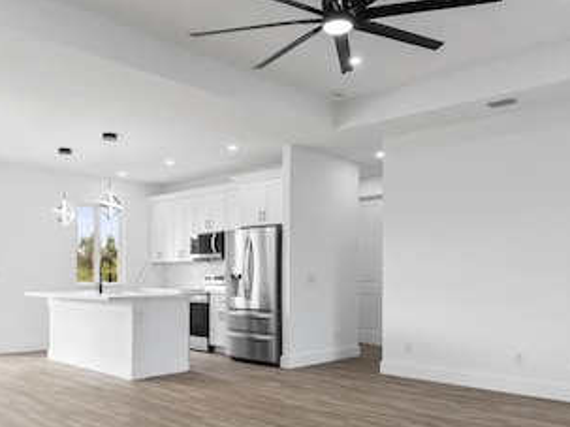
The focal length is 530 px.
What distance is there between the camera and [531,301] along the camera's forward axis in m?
5.39

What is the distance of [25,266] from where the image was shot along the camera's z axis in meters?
8.08

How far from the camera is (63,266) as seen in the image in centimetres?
856

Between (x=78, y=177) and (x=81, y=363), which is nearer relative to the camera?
(x=81, y=363)

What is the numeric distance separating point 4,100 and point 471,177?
4.87m

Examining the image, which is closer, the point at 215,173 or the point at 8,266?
the point at 8,266

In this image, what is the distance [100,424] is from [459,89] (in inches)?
175

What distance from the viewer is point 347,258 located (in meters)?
7.75

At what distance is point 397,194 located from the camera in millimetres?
6526

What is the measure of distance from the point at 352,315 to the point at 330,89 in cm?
349

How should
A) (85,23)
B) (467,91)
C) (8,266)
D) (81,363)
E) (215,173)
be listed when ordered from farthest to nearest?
(215,173) → (8,266) → (81,363) → (467,91) → (85,23)

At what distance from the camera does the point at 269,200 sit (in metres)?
7.48

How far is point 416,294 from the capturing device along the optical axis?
623 cm

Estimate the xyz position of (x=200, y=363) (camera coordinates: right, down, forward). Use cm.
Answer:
(-116, 206, 693)

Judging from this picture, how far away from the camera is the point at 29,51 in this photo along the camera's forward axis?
4.05 metres

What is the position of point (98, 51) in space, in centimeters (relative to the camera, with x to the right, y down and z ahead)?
(-144, -122, 418)

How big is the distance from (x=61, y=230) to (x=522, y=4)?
7.21 m

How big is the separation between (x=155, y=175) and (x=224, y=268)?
7.67 ft

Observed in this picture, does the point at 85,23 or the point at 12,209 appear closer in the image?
the point at 85,23

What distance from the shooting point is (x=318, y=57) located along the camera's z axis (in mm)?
5020

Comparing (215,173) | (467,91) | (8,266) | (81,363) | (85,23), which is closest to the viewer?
(85,23)

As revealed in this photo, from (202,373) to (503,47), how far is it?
4.64m

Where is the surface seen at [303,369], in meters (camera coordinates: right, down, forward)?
(0.23, 2.01, 6.56)
